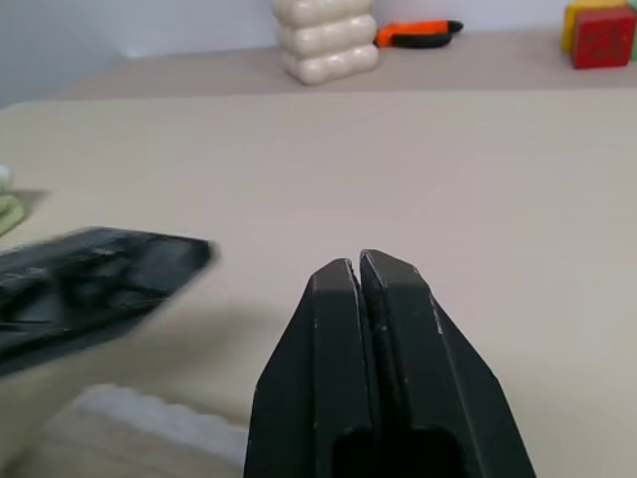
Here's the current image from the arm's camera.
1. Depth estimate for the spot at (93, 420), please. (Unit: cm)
about 18.0 cm
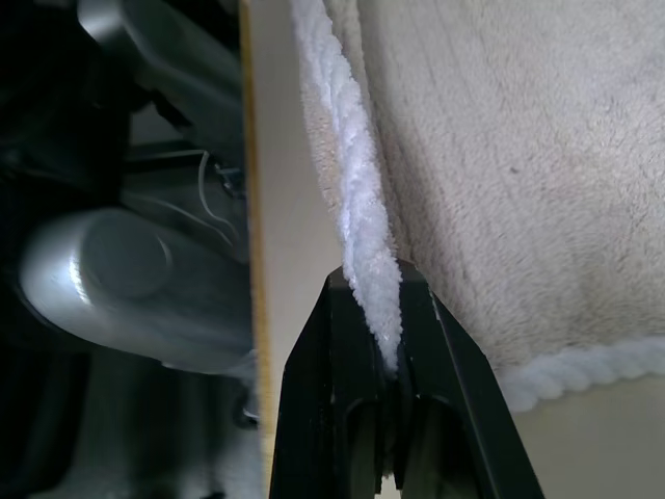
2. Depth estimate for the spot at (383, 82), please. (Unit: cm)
about 14.0 cm
